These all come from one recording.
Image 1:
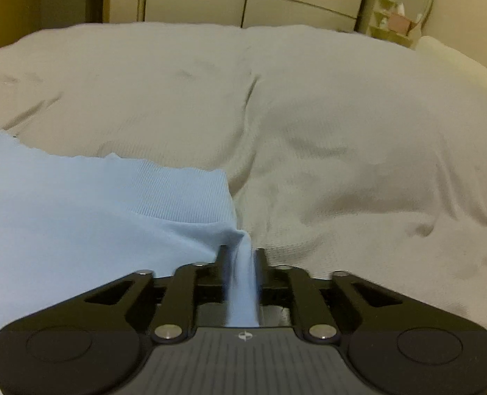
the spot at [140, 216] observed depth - 15.7 cm
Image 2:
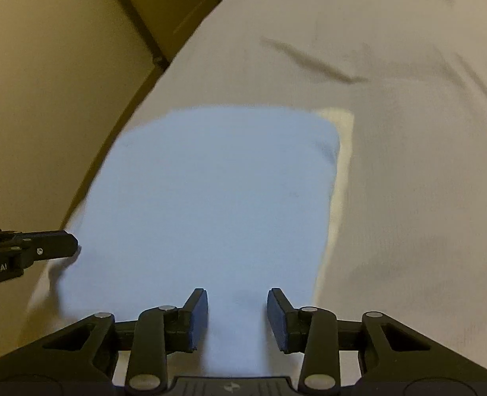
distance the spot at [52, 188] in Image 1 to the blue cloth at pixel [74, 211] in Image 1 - 3.8 cm
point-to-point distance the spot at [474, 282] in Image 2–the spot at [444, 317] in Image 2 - 4.7 cm
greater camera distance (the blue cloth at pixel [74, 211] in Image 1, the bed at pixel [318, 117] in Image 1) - the bed
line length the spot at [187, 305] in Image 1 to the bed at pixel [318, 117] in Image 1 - 24.8 cm
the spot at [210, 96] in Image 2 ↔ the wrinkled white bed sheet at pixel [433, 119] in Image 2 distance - 29.5 cm
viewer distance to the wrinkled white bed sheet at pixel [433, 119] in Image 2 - 29.0 cm
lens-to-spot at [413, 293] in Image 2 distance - 21.6 cm
